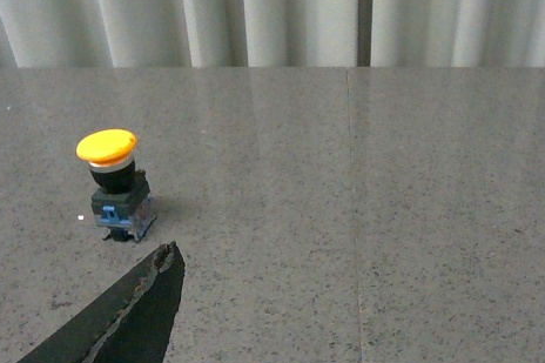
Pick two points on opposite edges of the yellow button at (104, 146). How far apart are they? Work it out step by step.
True size: about 3.7 cm
Edge pixels: (76, 146), (134, 146)
Apparent size = 134 - 76 = 58 px
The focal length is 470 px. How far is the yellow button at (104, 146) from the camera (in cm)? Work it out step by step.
Distance from the camera = focal length * true size / apparent size = 470 * 3.7 / 58 = 30.0 cm
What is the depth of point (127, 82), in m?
0.612
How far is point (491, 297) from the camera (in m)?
0.296
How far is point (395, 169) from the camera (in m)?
0.428
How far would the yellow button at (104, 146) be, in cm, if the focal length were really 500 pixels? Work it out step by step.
Distance from the camera = focal length * true size / apparent size = 500 * 3.7 / 58 = 31.9 cm
